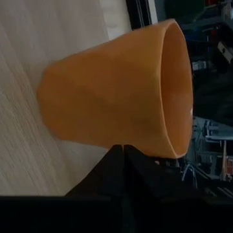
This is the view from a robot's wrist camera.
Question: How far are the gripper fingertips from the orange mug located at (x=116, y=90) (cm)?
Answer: Estimated at 3.9 centimetres.

